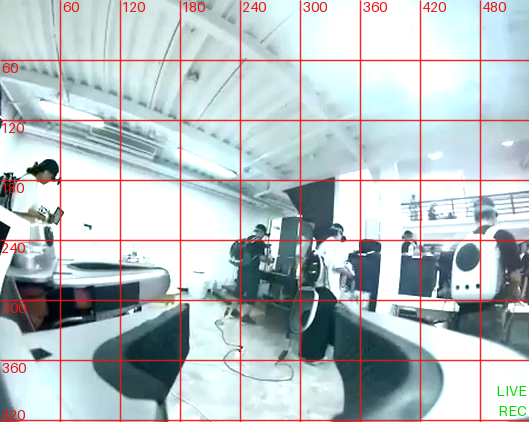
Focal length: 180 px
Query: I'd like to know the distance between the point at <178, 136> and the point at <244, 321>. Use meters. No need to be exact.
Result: About 3.1 metres.
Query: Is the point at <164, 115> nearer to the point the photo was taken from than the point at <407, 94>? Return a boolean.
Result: False
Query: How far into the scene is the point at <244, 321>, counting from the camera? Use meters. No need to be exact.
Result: About 2.5 metres.
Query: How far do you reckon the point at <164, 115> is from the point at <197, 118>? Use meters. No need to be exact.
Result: About 0.5 metres.
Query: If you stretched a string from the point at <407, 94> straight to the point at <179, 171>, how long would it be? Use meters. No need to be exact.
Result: About 4.0 metres.
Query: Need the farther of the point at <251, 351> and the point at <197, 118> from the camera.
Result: The point at <197, 118>.
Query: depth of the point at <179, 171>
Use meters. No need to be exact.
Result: About 3.6 metres.
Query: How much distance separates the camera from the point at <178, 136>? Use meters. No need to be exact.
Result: About 2.5 metres.
